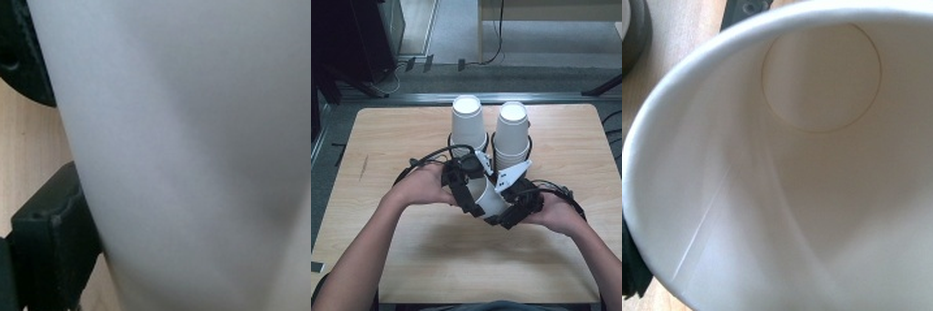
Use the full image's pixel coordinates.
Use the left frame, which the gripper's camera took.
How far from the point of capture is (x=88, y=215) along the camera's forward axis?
79 mm

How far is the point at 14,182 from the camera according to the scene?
192 mm

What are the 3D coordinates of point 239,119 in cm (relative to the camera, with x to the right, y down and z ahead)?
(1.2, -0.5, 4.6)

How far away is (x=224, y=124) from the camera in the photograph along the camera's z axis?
0.152ft

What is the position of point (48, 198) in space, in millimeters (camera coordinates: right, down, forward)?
(-23, 9, 75)

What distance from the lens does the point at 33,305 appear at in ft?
0.238

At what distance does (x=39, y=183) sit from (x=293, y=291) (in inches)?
6.03

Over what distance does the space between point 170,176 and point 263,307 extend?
0.119 ft

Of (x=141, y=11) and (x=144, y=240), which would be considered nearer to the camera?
(x=141, y=11)

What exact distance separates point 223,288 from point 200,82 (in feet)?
0.137

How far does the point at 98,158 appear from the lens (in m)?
0.060

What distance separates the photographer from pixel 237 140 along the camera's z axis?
0.047m

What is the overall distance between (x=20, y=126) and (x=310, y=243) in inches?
7.29

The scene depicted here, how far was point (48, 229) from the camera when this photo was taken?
2.66 inches

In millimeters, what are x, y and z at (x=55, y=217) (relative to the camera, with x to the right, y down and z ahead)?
(-19, 12, 69)

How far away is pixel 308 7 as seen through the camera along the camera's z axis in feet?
0.120

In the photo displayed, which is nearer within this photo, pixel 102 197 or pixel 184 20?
pixel 184 20

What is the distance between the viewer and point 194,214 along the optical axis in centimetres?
5.6

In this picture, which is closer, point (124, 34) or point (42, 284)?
point (124, 34)

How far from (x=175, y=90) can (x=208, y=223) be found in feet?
0.079

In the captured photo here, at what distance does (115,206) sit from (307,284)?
0.041 metres
